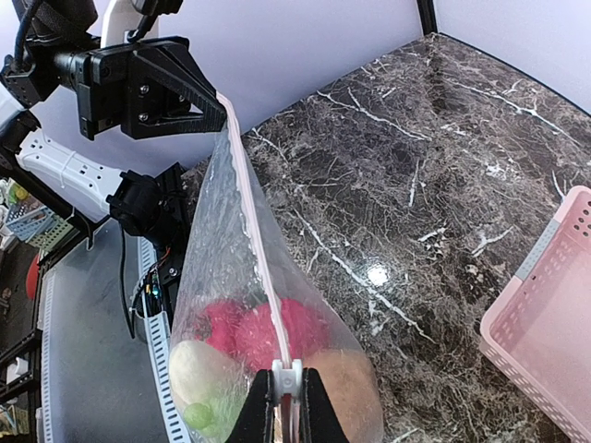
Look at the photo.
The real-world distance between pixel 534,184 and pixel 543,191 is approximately 1.7 cm.
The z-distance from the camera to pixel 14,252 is 284.9 cm.
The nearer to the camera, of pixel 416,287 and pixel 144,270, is pixel 416,287.
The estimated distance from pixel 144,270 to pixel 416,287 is 46.2 cm.
